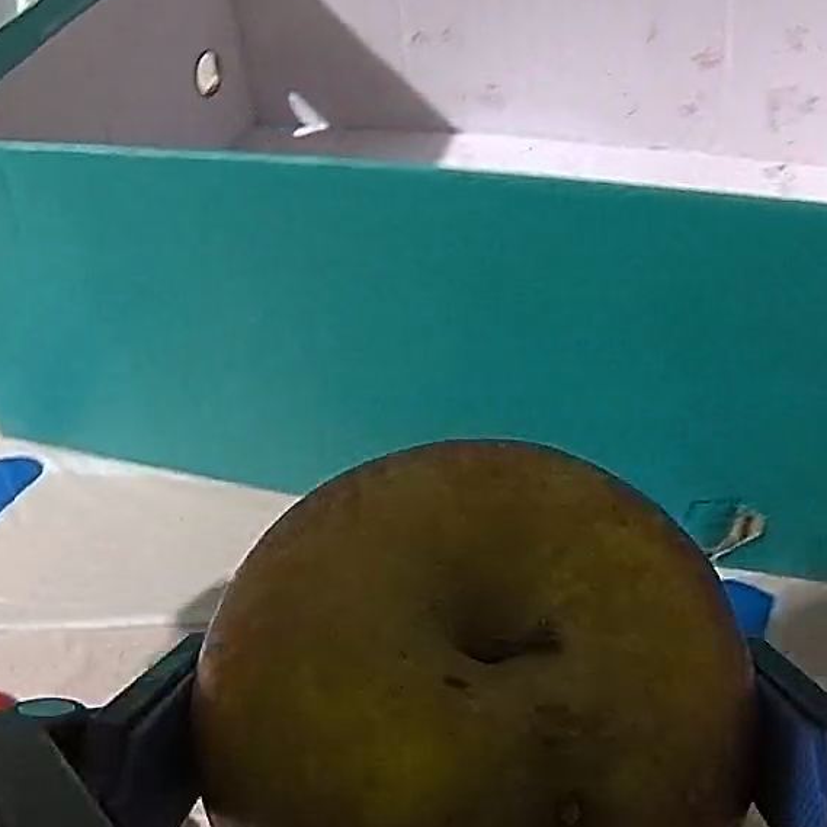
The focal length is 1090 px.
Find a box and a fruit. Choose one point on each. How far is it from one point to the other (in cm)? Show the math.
Box: at (266, 234), depth ≈ 23.6 cm
Fruit: at (475, 701), depth ≈ 9.9 cm
Difference across the image ≈ 7.9 cm
Depth difference = 23.6 - 9.9 = 13.7 cm
Straight-line distance = sqrt(difference across the image^2 + depth difference^2) = sqrt(7.9^2 + 13.7^2) = 15.8 cm
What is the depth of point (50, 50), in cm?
33.0
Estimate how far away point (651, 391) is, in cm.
23.4
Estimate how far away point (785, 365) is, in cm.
21.8
